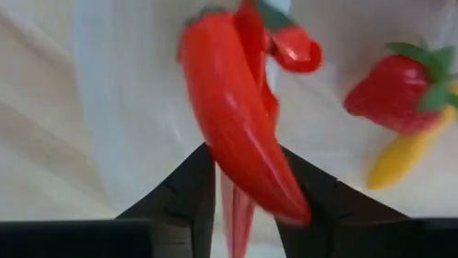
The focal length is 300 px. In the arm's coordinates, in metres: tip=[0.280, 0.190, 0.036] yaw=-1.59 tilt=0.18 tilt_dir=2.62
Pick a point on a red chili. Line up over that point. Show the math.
Red chili: pixel (239, 134)
Spot straight below the gripper: (247, 100)
Error right in the picture ≈ -0.002 m
Error up in the picture ≈ 0.026 m, ignoring height (the point only appears below the landing spot because of the viewpoint)
Picture right, in the arm's axes = (cos(yaw), sin(yaw)) = (cos(-1.59), sin(-1.59)) = (-0.019, -1.000)
Picture up, in the arm's axes = (-sin(yaw), cos(yaw)) = (1.000, -0.019)
Move = error right * picture right + error up * picture up = -0.002 * (-0.019, -1.000) + 0.026 * (1.000, -0.019) = (0.026, 0.002) m
Goal = tip + move = (0.280, 0.190) + (0.026, 0.002) = (0.306, 0.192) m
Length of the move = sqrt(0.026^2 + 0.002^2) = 0.026 m
Lined up to begin with (within 0.02 m)? 0.026 >= 0.02, so no
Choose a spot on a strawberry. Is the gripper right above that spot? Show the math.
Strawberry: pixel (397, 96)
Spot straight below the gripper: (247, 100)
Error right in the picture ≈ 0.056 m
Error up in the picture ≈ 0.017 m
Picture right, in the arm's axes = (cos(yaw), sin(yaw)) = (cos(-1.59), sin(-1.59)) = (-0.019, -1.000)
Picture up, in the arm's axes = (-sin(yaw), cos(yaw)) = (1.000, -0.019)
Move = error right * picture right + error up * picture up = 0.056 * (-0.019, -1.000) + 0.017 * (1.000, -0.019) = (0.016, -0.056) m
Goal = tip + move = (0.280, 0.190) + (0.016, -0.056) = (0.296, 0.134) m
Length of the move = sqrt(0.016^2 + (-0.056)^2) = 0.058 m
Lined up (within 0.02 m)? 0.058 >= 0.02, so no
